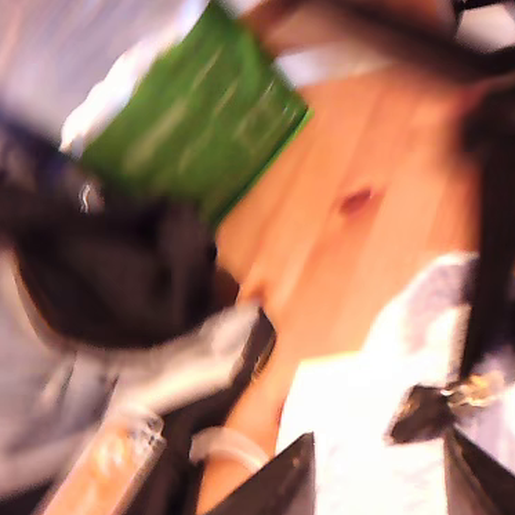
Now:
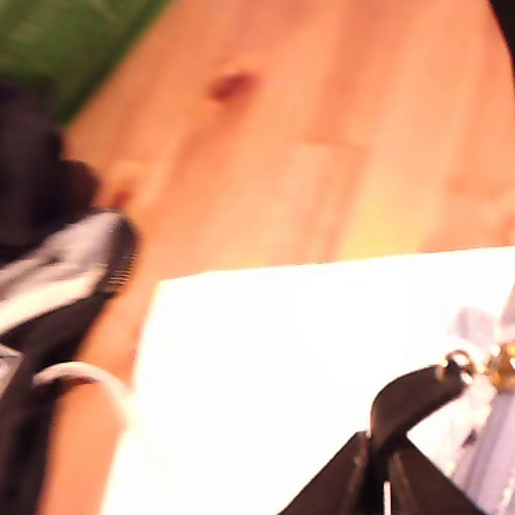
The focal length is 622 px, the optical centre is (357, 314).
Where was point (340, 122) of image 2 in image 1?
[453, 229]
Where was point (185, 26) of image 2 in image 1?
[312, 154]
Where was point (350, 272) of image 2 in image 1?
hidden
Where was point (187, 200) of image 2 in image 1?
[316, 297]
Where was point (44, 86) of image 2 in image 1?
[196, 204]
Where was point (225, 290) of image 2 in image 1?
[353, 374]
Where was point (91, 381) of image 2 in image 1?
[233, 455]
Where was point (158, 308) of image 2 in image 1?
[292, 390]
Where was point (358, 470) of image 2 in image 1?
on the gripper
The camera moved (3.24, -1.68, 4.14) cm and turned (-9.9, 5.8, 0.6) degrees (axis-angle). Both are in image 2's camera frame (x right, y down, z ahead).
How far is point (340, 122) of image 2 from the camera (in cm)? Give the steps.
Same point in image 1: (453, 229)
Lens distortion: small
Corrected for the turn = (453, 229) rotated by (9.9, -5.8, -0.6) degrees = (390, 116)
Parallax in x = 390 − 340 = 50 px
Pixels from centre = 390 − 357 = 33 px
Depth = (focal length × move right − pixels from centre × move ahead) / parallax = (622 × 3.24 − 33 × 4.14) / 50 = (2015.28 − 136.62) / 50 = 1878.66 / 50 = 37.6 cm
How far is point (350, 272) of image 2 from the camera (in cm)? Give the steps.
Same point in image 1: hidden, so can't triangulate
Estimated depth ≈ 32.9 cm
